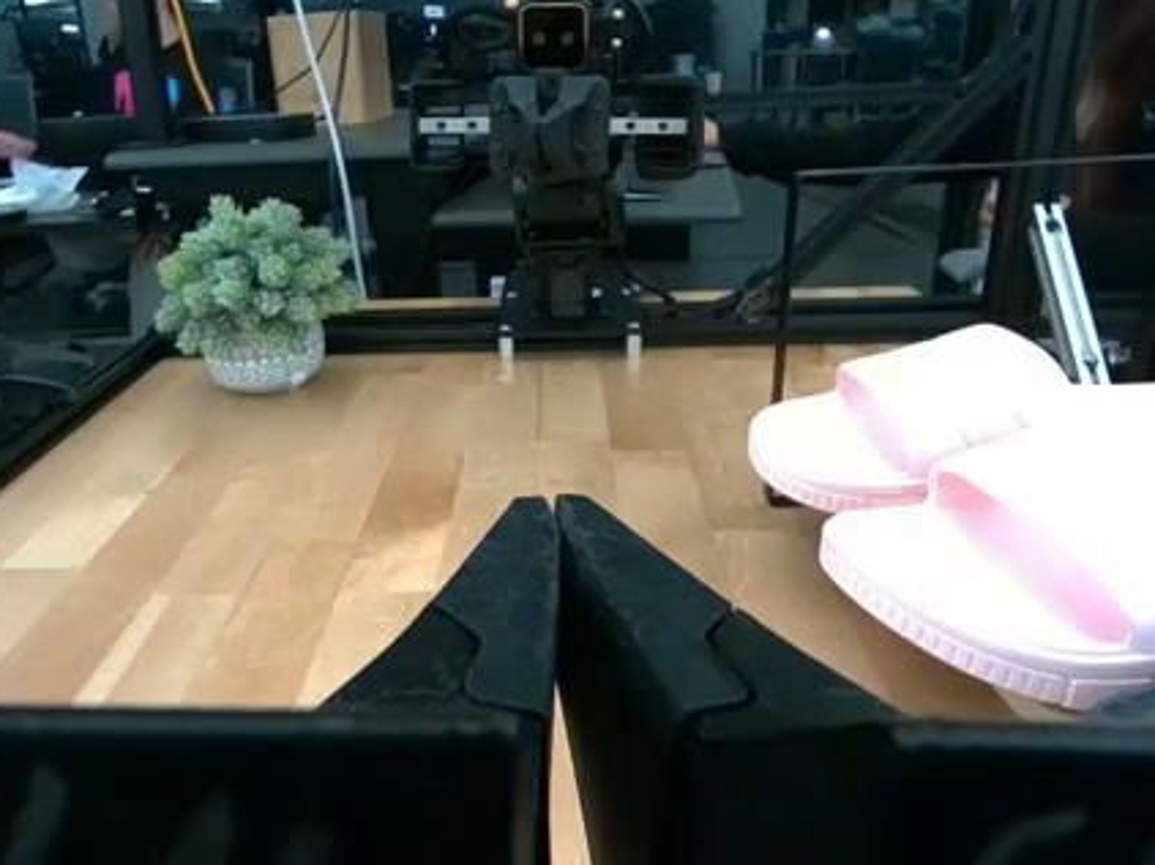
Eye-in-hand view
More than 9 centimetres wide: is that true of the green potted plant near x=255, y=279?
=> yes
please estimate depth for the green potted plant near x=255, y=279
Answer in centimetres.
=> Relative to the camera, the green potted plant near x=255, y=279 sits at a depth of 63.2 centimetres.
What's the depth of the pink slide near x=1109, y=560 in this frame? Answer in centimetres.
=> From the lens, the pink slide near x=1109, y=560 is about 26.6 centimetres away.
